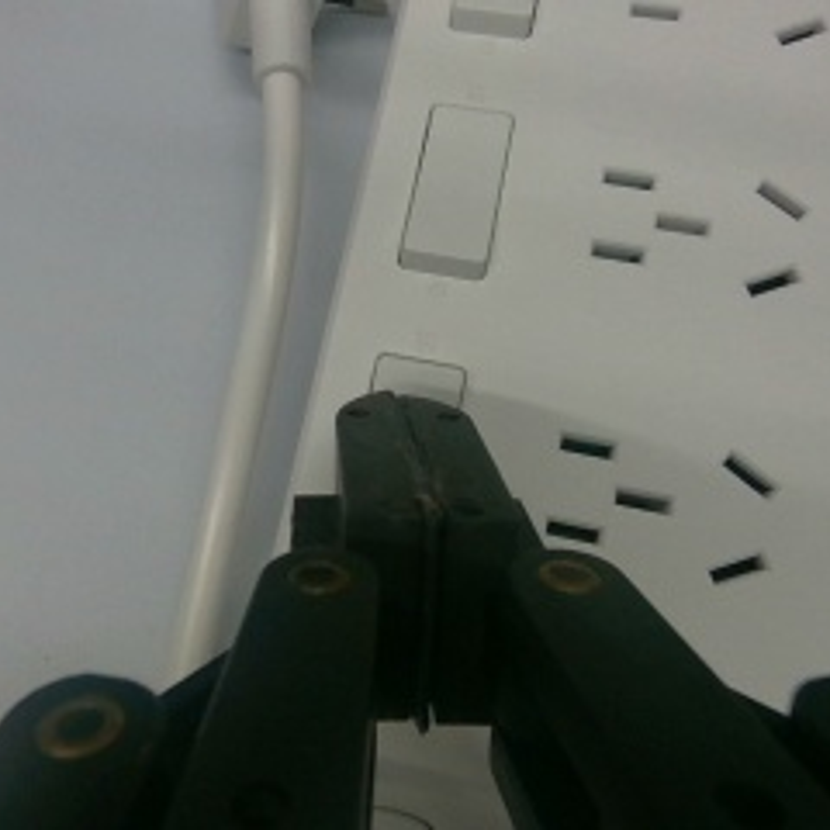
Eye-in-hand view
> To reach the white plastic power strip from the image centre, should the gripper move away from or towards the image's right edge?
towards
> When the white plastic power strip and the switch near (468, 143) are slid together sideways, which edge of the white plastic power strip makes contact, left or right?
left
